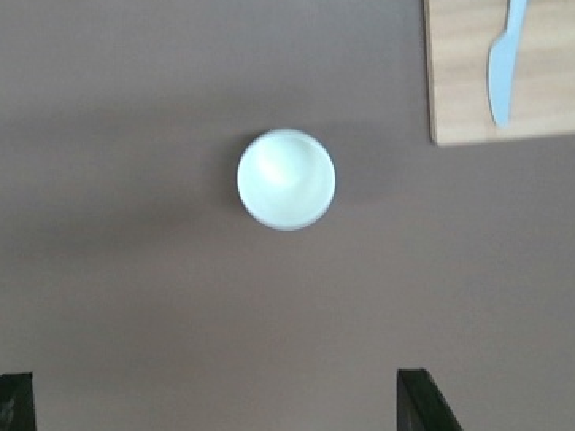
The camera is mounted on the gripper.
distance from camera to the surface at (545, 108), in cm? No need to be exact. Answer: The camera is 54 centimetres from the surface at (545, 108).
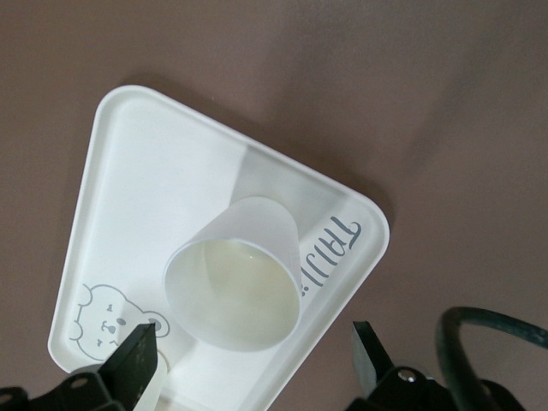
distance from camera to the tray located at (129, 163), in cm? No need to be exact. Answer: The camera is 24 centimetres from the tray located at (129, 163).
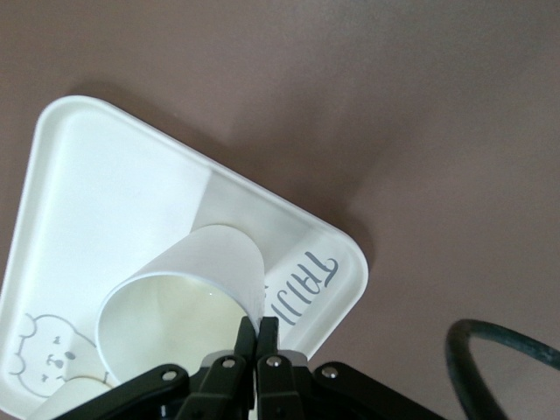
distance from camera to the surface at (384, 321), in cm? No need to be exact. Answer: The camera is 24 centimetres from the surface at (384, 321).
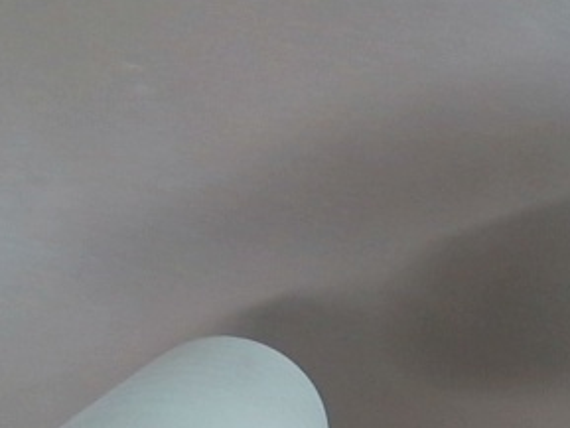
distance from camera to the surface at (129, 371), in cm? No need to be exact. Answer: The camera is 31 centimetres from the surface at (129, 371).
